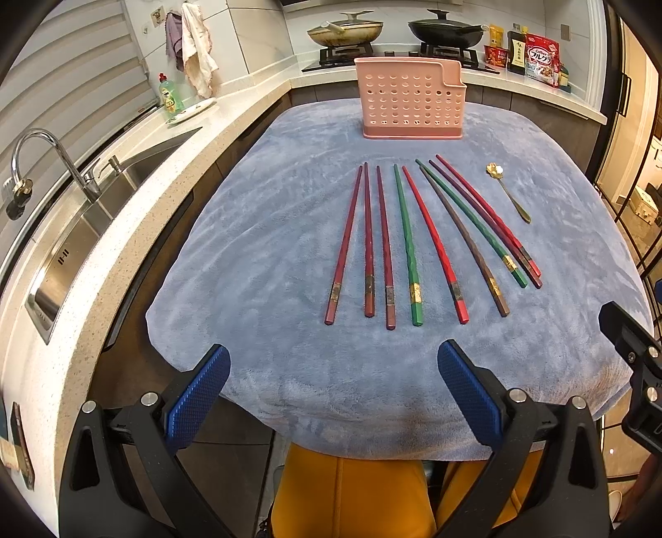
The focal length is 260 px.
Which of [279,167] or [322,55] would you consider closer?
[279,167]

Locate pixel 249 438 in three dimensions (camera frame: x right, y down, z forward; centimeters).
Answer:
(-23.2, 48.0, 57.6)

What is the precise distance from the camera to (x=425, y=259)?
0.788 feet

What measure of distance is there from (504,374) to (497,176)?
28.3 centimetres

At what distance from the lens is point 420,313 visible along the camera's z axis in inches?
8.05

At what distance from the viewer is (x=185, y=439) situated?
0.06 m

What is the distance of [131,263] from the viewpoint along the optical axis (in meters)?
0.27

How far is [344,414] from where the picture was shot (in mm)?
174

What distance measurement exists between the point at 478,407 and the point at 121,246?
1.272 ft

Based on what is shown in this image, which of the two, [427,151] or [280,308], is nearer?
[280,308]

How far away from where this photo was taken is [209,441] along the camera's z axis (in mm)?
416

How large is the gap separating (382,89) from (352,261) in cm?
29.3

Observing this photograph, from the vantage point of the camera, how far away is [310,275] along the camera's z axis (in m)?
0.25

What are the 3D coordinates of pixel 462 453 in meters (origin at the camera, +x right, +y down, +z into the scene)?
(0.102, 0.144, 0.140)

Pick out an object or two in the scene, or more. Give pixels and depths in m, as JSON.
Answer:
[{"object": "holder", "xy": [410, 99], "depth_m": 0.332}]

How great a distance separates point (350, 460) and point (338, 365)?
0.414 ft

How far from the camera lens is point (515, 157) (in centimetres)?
33.0
